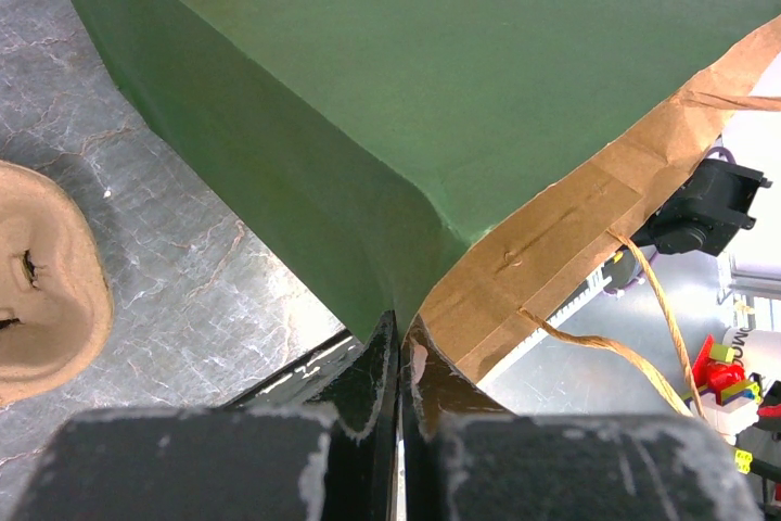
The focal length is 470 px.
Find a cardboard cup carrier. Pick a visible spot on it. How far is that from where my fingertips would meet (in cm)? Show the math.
Where the fingertips would meet: pixel (400, 321), depth ≈ 14.9 cm
Cardboard cup carrier: pixel (4, 283), depth ≈ 23.3 cm
Forward = object depth - fingertip depth = 23.3 - 14.9 = 8.4 cm
Right of the fingertips ≈ -20.0 cm
Down from the fingertips ≈ -0.8 cm
Distance = √(forward² + right² + down²) = √(8.4² + (-20.0)² + (-0.8)²) = 21.7 cm
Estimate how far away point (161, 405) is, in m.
0.310
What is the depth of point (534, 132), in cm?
9.8
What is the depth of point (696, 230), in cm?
44.6
